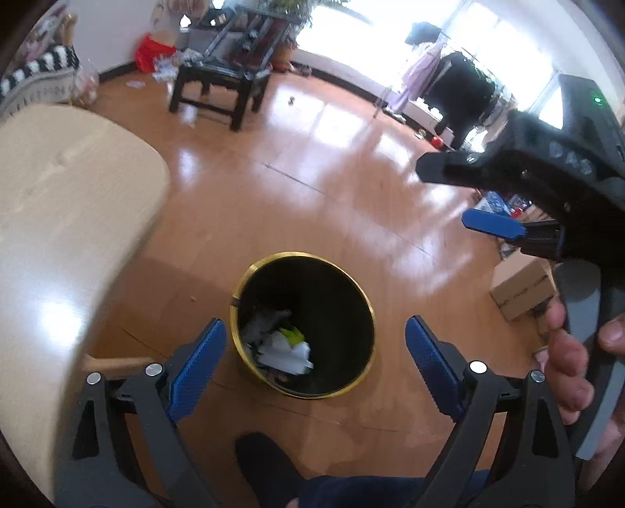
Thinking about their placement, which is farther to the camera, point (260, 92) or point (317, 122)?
point (317, 122)

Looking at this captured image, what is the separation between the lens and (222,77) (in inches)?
32.60

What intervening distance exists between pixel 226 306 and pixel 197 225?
0.271m

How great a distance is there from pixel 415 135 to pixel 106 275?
10.209 feet

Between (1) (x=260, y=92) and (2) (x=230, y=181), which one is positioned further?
(1) (x=260, y=92)

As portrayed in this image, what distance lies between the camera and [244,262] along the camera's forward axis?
26.37 inches

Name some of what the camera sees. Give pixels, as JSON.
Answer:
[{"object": "light wooden table", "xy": [58, 219]}]

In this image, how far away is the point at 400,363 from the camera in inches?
27.12

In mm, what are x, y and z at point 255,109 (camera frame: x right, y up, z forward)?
(-338, 849, 1205)

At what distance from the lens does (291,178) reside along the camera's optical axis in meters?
0.979

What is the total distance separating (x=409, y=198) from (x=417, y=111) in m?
1.900

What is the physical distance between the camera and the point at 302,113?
1.446m

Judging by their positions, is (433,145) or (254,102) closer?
(254,102)

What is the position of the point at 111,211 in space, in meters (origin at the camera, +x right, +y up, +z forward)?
(-0.147, 0.031, 0.128)

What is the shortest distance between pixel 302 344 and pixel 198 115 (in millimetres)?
1176

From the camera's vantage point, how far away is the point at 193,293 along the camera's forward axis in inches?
21.86

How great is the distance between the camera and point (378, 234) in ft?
3.311

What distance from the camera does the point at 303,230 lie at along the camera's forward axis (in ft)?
2.741
